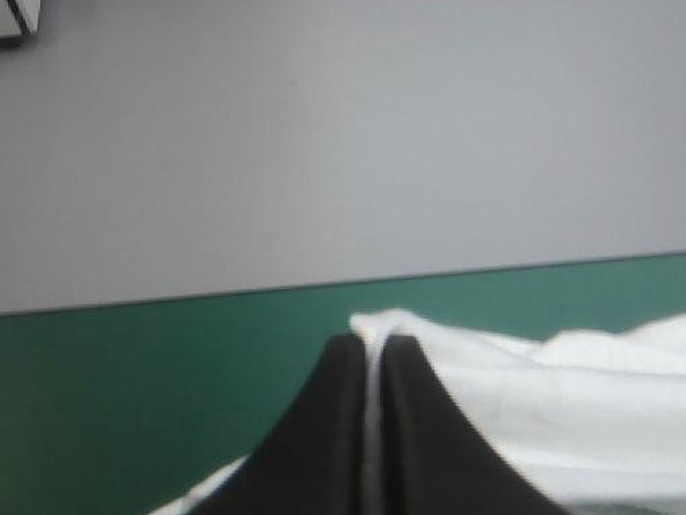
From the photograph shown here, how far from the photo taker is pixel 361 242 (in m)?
0.385

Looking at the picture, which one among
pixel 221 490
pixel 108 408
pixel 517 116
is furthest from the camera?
pixel 517 116

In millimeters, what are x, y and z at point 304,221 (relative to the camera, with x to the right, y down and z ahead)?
(-23, -22, 394)

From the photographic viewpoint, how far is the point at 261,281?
0.372 metres

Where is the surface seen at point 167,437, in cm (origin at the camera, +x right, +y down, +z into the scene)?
(-8.2, 8.4, 32.6)

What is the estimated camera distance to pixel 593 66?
470 millimetres

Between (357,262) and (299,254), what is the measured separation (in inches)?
1.32

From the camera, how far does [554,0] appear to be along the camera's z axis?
0.517 m

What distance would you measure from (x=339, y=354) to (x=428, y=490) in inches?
1.49

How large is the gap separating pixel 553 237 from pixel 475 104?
0.387 ft

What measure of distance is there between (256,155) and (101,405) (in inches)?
6.84

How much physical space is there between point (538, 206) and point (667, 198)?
0.080m

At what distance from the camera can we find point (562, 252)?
14.95 inches

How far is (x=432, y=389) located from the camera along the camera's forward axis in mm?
96

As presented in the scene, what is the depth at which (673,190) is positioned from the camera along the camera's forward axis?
404 millimetres

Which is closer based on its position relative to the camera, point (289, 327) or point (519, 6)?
point (289, 327)

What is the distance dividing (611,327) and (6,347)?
0.313 meters

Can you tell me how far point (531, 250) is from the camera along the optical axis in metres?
0.380

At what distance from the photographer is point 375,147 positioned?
42.7 cm

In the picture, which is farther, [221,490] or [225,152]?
[225,152]

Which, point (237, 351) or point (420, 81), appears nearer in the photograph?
point (237, 351)

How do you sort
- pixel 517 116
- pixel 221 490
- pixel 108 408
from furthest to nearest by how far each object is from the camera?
pixel 517 116, pixel 108 408, pixel 221 490

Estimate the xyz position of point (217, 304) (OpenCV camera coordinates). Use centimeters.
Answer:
(-6.8, 2.5, 36.6)
